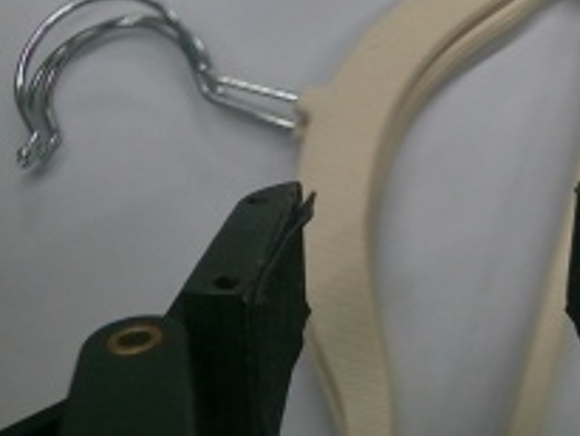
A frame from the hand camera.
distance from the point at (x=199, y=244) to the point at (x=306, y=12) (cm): 7.6
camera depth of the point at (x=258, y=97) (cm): 17.3
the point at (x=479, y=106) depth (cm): 16.3
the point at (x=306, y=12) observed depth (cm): 18.1
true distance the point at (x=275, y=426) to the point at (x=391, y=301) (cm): 7.2
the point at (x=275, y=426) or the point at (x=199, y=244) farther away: point at (x=199, y=244)
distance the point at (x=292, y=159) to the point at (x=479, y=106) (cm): 5.3
